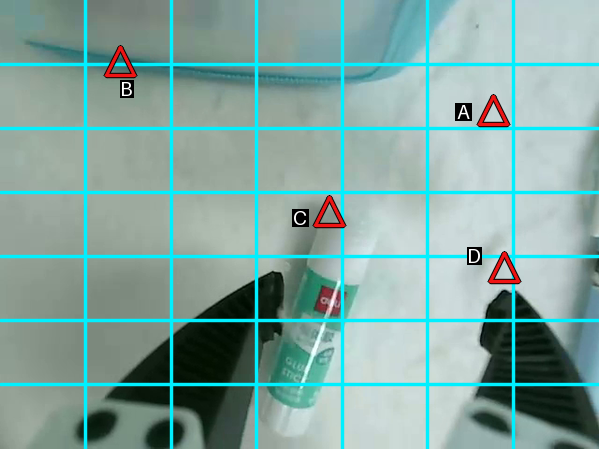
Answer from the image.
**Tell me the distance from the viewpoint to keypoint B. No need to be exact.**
roughly 8 in

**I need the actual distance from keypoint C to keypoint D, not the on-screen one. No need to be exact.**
roughly 4 in

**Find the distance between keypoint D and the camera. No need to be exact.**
roughly 8 in

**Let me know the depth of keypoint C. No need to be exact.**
roughly 8 in

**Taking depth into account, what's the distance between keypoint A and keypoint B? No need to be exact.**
roughly 7 in

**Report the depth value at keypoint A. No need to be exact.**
roughly 8 in

